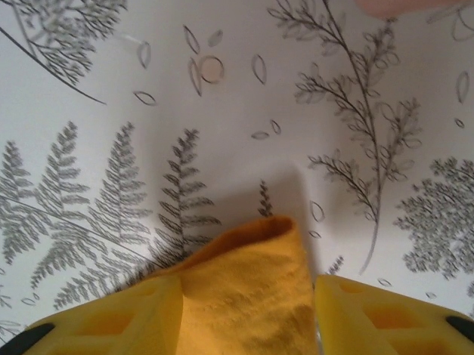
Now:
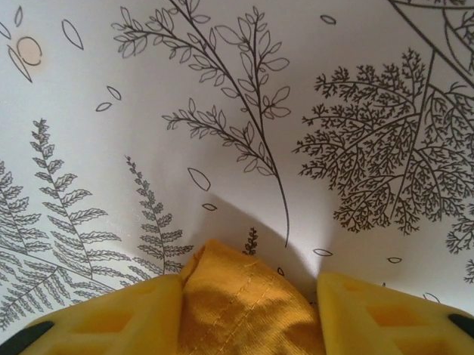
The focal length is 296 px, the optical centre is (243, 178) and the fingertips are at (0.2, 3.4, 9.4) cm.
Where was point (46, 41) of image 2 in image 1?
[231, 67]
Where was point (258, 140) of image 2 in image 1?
[375, 193]
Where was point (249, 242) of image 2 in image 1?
[333, 266]
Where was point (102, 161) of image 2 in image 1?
[237, 179]
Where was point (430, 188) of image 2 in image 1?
[473, 251]
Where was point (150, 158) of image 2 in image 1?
[282, 186]
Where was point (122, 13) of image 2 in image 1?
[312, 68]
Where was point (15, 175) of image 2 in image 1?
[141, 172]
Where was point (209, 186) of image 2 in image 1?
[322, 219]
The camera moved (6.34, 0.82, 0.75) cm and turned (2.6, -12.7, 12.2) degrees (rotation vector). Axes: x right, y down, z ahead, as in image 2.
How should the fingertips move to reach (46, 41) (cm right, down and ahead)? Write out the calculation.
Same point in image 1: (231, 67)
Lens distortion: small
With the camera's turn undone = (231, 67) rotated by (-2.6, 12.7, -12.2) degrees = (275, 79)
Parallax in x = 275 - 46 = 229 px
Pixels from centre = 275 - 243 = 32 px
Depth = (focal length * move right - pixels from centre * move ahead) / parallax = (296 * 6.34 - 32 * 0.75) / 229 = (1876.64 - 24) / 229 = 1852.64 / 229 = 8.1 cm
Right of the camera = (x - centre x) * depth / focal length = (46 - 243) * 8.1 / 296 = -5.4 cm
Down from the camera = (y - centre y) * depth / focal length = (41 - 178) * 8.1 / 296 = -3.7 cm
From the fingertips = (right, down, depth) - fingertips = (-5.4, -3.7, 8.1) - (0.2, 3.4, 9.4) = (-5.6, -7.1, -1.3) cm
If I closed now, would that point be between the fingertips? no
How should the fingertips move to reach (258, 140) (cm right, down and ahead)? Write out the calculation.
Same point in image 1: (375, 193)
Lens distortion: small
With the camera's turn undone = (375, 193) rotated by (-2.6, 12.7, -12.2) degrees = (465, 170)
Parallax in x = 465 - 258 = 207 px
Pixels from centre = 465 - 243 = 222 px
Depth = (focal length * move right - pixels from centre * move ahead) / parallax = (296 * 6.34 - 222 * 0.75) / 207 = (1876.64 - 166.5) / 207 = 1710.14 / 207 = 8.3 cm
Right of the camera = (x - centre x) * depth / focal length = (258 - 243) * 8.3 / 296 = 0.4 cm
Down from the camera = (y - centre y) * depth / focal length = (140 - 178) * 8.3 / 296 = -1.1 cm
From the fingertips = (right, down, depth) - fingertips = (0.4, -1.1, 8.3) - (0.2, 3.4, 9.4) = (0.2, -4.5, -1.1) cm
If I closed now, would that point be between the fingertips? no
